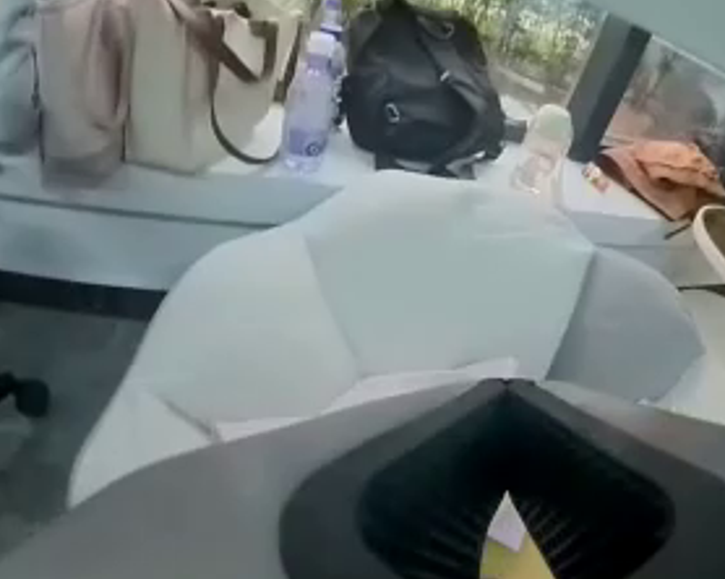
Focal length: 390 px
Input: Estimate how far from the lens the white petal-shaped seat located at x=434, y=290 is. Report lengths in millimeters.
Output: It's about 561 mm away.
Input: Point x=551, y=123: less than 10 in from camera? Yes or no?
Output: no
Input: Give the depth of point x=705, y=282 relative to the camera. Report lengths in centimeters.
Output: Depth: 101.3 cm.
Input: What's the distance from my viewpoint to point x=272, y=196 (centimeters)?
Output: Close to 63.8 cm.
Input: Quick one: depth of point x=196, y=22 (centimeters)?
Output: I'd say 49.3 cm.
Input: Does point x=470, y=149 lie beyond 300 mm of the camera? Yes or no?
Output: yes
